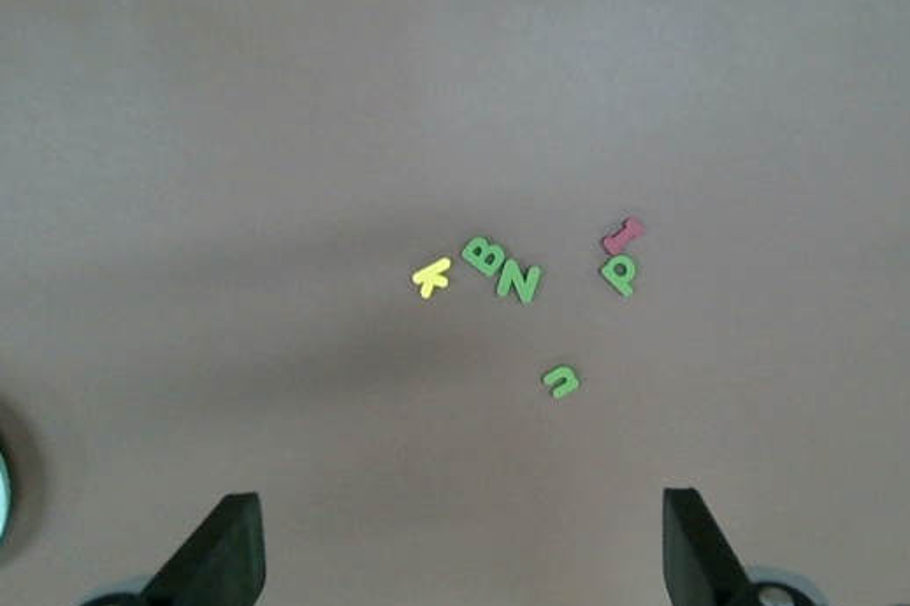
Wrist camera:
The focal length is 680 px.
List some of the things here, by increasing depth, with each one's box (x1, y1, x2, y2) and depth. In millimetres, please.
- green letter: [462, 237, 506, 276], 553 mm
- green letter: [497, 260, 541, 304], 558 mm
- green letter: [601, 255, 636, 297], 561 mm
- green letter: [543, 365, 580, 399], 573 mm

